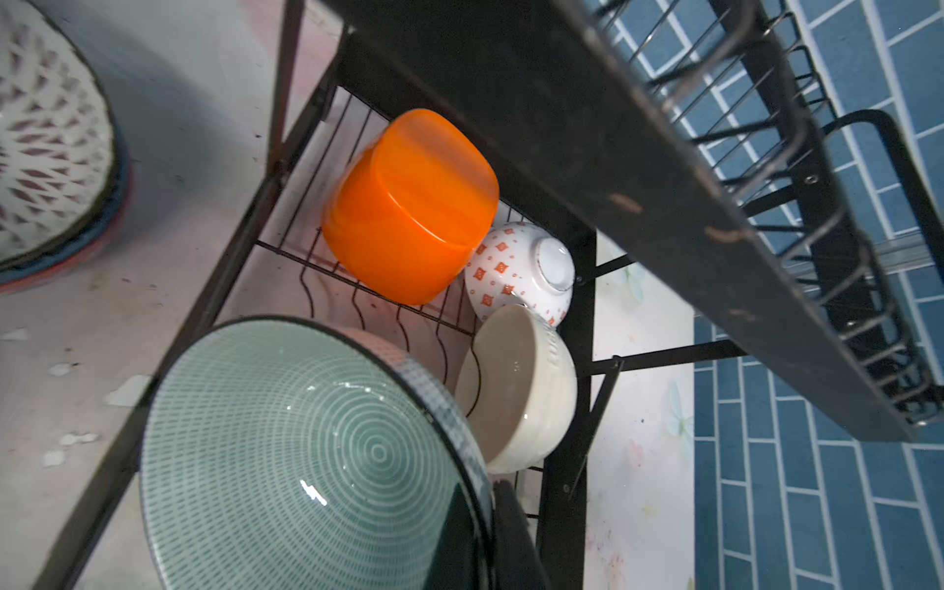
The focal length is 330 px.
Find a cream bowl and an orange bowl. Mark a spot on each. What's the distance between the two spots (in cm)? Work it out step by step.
Cream bowl: pixel (509, 428), depth ~ 20.1 cm
Orange bowl: pixel (411, 207), depth ~ 19.4 cm
Gap across the image ~ 13.6 cm
Depth gap = 20.1 - 19.4 = 0.7 cm
Straight-line distance = sqrt(gap across the image**2 + depth gap**2) = sqrt(13.6**2 + 0.7**2) = 13.6 cm
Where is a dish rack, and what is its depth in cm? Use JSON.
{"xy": [591, 144], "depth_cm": 4.5}
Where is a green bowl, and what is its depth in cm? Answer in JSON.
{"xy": [312, 465], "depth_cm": 13.2}
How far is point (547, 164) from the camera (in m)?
0.049
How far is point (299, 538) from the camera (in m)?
0.126
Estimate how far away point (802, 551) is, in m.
0.426
